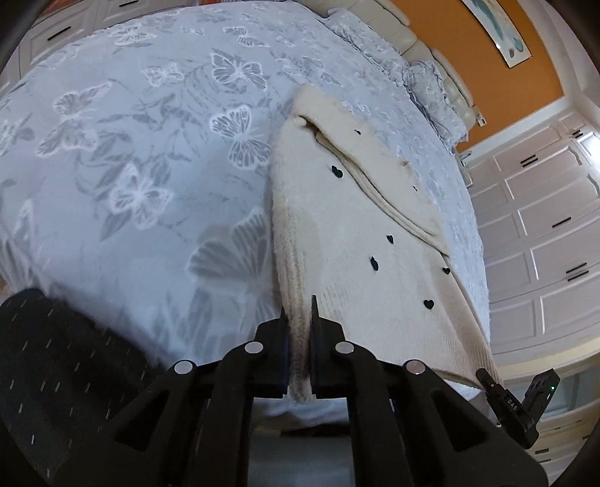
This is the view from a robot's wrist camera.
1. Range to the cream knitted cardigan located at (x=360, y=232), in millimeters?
About 321 millimeters.
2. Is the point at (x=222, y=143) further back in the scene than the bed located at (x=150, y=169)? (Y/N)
Y.
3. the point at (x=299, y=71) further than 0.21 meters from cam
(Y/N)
Y.
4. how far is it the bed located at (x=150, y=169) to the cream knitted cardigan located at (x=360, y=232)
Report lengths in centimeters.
About 28.1 centimeters.
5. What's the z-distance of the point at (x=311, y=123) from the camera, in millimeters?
About 352 millimeters.
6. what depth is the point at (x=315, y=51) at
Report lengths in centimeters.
About 58.2 centimeters.
